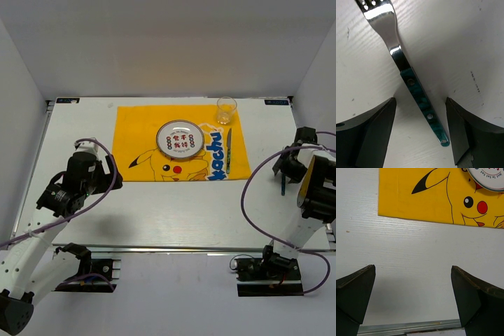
lateral offset of the fork at [415, 89] from the gripper fingers? Use a full sentence.
Lining my fingers up with the fork at [415, 89] takes a sideways move of 4 mm left.
